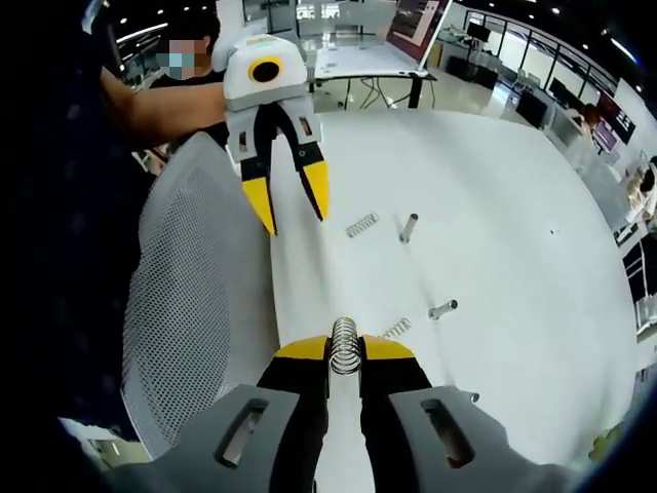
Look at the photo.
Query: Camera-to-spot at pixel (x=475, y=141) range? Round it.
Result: 47cm
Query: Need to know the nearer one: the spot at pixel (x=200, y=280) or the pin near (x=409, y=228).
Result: the spot at pixel (x=200, y=280)
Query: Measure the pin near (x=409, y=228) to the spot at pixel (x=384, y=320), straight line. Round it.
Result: 13cm
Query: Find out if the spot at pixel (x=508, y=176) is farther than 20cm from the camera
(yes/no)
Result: yes
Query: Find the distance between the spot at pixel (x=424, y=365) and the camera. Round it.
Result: 23cm
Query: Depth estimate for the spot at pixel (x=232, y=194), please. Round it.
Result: 30cm
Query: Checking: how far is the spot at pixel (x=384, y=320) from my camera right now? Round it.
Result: 26cm
